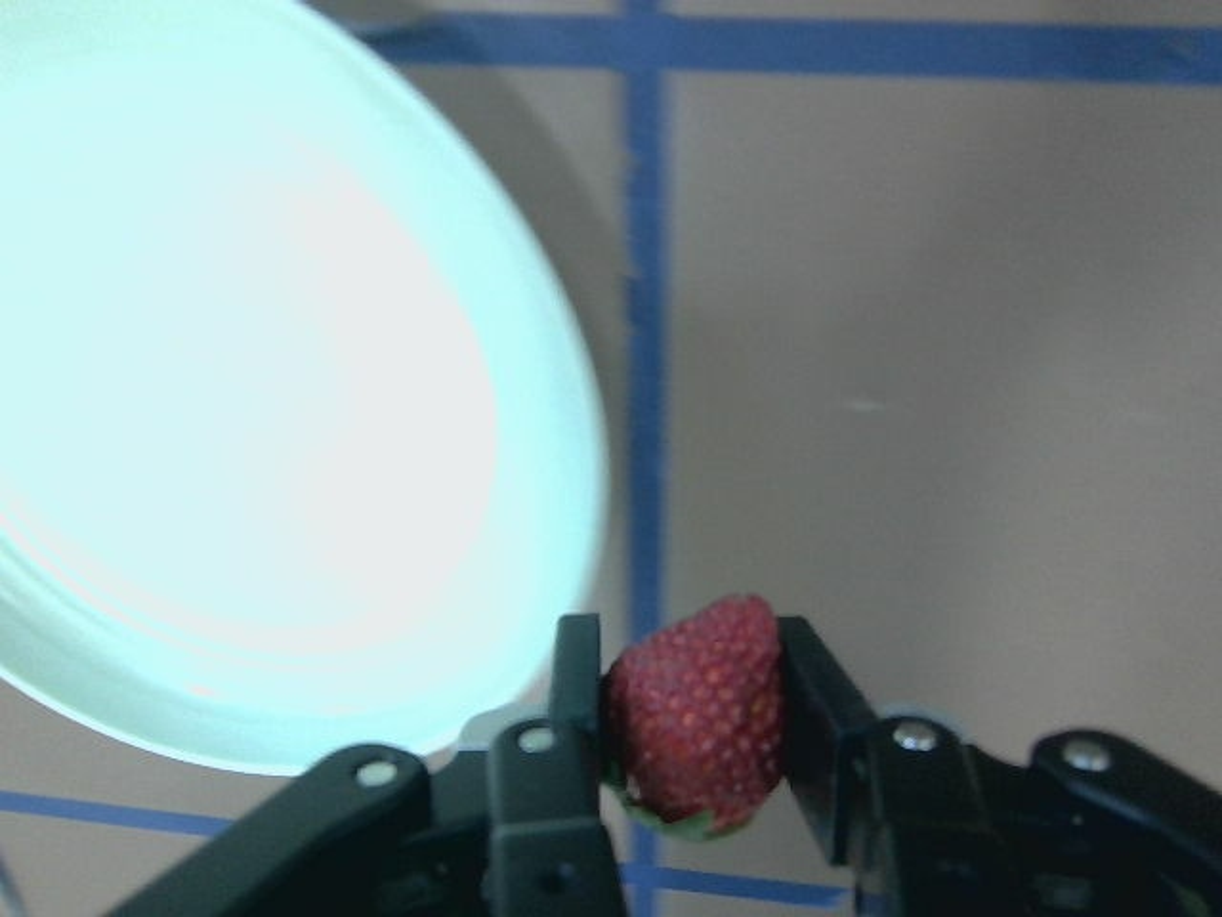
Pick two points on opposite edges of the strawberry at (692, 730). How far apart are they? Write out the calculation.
True size ≈ 3.2 cm
Edge pixels: (692, 618), (692, 837)
Size in the image = 837 − 618 = 219 px
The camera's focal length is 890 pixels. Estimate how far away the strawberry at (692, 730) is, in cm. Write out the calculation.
Depth = focal length × true size ÷ size in the image = 890 × 3.2 ÷ 219 = 13.0 cm
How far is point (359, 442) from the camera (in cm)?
21.7
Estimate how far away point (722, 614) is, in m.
0.142
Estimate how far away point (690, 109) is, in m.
0.180
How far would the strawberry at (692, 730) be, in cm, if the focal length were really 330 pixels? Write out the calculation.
Depth = focal length × true size ÷ size in the image = 330 × 3.2 ÷ 219 = 4.8 cm
